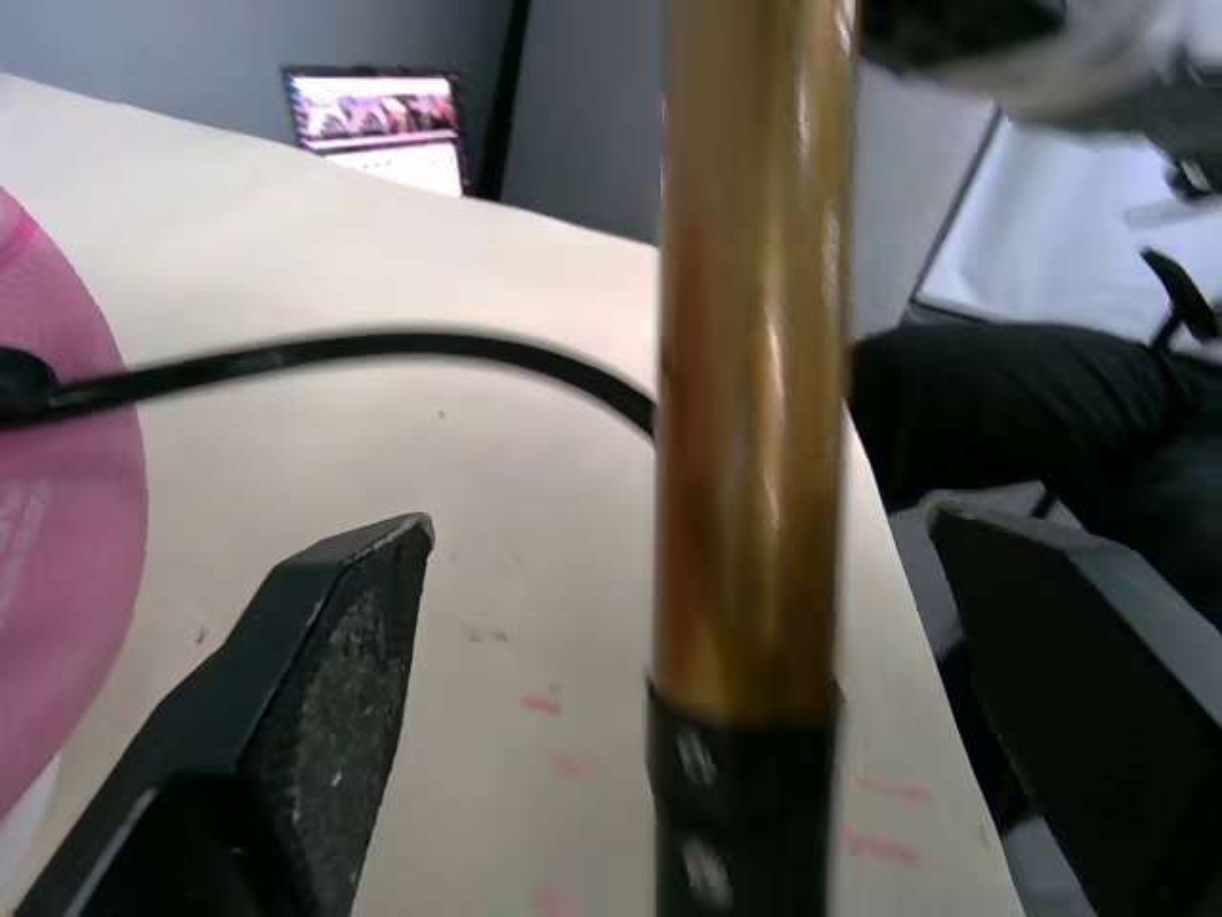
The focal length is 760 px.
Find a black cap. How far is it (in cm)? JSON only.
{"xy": [743, 791], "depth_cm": 8.2}
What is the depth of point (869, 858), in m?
0.185
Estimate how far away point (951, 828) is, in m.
0.198
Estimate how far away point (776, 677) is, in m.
0.082
